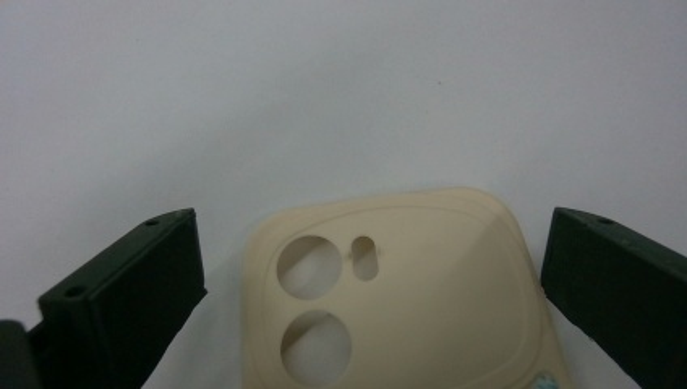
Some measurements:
how much farther is the spot at column 274, row 51 compared to the spot at column 47, row 274
Answer: Around 4.0 cm deeper.
how much farther is the spot at column 284, row 154 compared to the spot at column 472, row 300
Answer: Around 3.5 cm deeper.
how much farther is the spot at column 681, row 99 compared to the spot at column 574, row 344
Answer: Around 3.6 cm deeper.
Please report the distance between the lens and the spot at column 527, row 154.
Answer: I'd say 12.8 cm.
Distance, the spot at column 574, row 344 to the spot at column 274, row 51?
Answer: My estimate is 15.2 cm.
